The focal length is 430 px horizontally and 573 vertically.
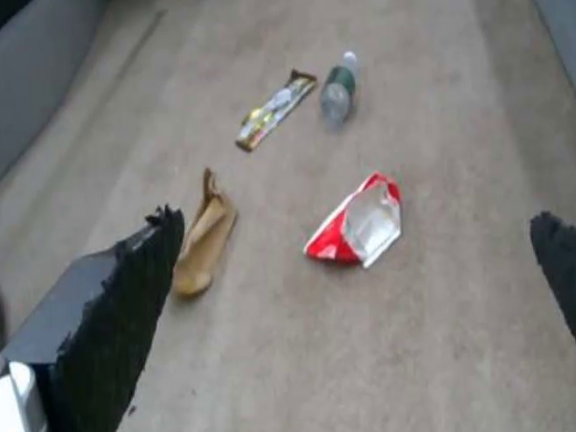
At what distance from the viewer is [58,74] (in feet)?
4.110

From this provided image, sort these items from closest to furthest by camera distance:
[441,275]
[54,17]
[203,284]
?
1. [441,275]
2. [203,284]
3. [54,17]

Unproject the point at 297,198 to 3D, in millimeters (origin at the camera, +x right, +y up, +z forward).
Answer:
(19, 23, 737)

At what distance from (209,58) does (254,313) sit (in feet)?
2.347

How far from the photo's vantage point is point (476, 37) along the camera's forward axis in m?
0.882

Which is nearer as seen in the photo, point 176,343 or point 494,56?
point 176,343

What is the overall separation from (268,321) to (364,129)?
13.85 inches

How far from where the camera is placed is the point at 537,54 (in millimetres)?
787

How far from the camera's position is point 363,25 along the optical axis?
3.432ft

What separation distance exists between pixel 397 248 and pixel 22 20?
1088mm

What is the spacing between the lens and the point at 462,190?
25.19 inches

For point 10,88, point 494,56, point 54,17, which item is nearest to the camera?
point 494,56

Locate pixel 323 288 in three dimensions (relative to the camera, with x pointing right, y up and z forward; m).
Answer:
(0.053, -0.078, 0.607)

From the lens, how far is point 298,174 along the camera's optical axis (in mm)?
775

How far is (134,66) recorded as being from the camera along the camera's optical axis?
4.161ft

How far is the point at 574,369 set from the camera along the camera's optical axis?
438 mm

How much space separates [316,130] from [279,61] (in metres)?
0.274

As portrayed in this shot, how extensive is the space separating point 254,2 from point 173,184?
2.134 feet

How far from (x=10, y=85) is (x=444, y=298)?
1.078m

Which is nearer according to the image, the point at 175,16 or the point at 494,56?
the point at 494,56

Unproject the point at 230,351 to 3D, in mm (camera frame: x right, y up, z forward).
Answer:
(-77, -139, 589)

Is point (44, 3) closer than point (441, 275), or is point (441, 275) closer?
point (441, 275)

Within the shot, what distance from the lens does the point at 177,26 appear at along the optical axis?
4.479ft
